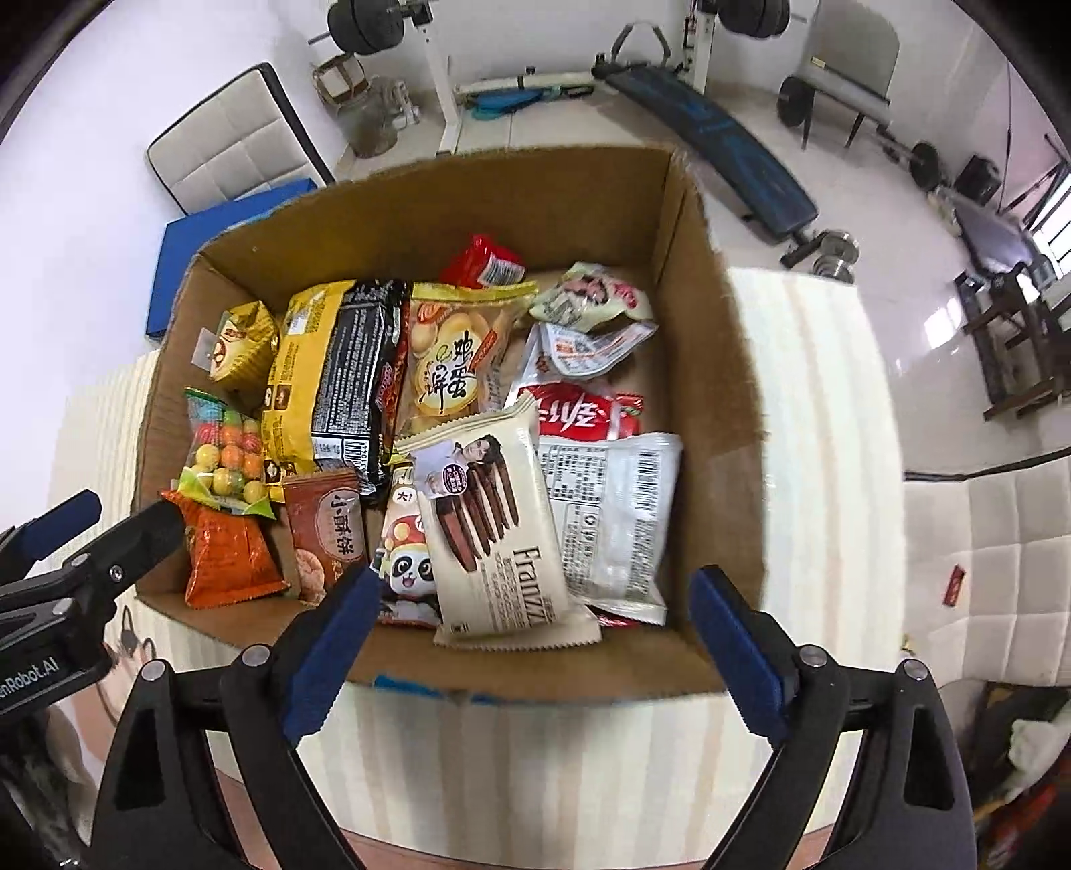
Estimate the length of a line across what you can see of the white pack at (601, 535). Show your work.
Actual size ≈ 8.1 cm
Edge pixels: (594, 603), (611, 440)
Size in the image = √((611 − 594)² + (603 − 440)²) = 164 px
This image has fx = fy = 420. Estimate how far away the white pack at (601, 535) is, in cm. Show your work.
Distance from the camera = focal length × actual size ÷ size in the image = 420 × 8.1 ÷ 164 = 20.7 cm
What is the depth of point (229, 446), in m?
0.212
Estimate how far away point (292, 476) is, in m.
0.233
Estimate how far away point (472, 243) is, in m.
0.229
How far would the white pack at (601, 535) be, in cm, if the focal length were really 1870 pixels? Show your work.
Distance from the camera = focal length × actual size ÷ size in the image = 1870 × 8.1 ÷ 164 = 92.4 cm
